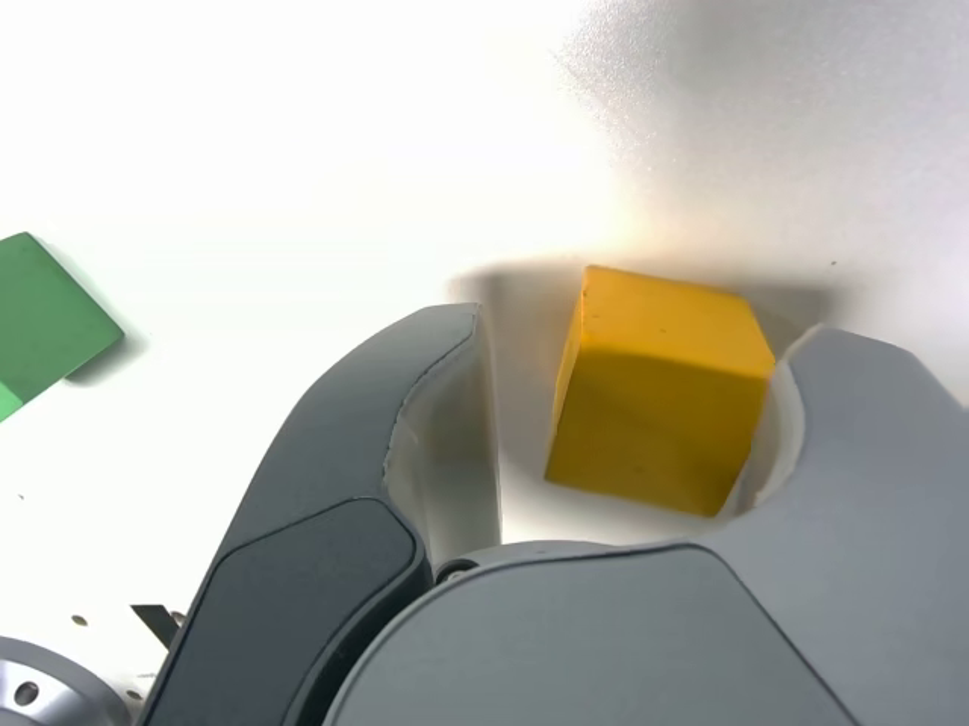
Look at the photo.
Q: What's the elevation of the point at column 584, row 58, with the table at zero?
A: It's 0.000 metres up.
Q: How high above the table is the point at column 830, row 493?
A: Its height is 0.087 metres.
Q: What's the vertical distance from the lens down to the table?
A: It's 0.142 metres up.
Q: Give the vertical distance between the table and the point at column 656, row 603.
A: Its height is 0.104 metres.
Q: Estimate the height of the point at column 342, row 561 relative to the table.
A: It's 0.099 metres up.
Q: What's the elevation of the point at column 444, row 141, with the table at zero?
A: Its height is 0.000 metres.
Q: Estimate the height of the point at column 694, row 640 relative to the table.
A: It's 0.107 metres up.
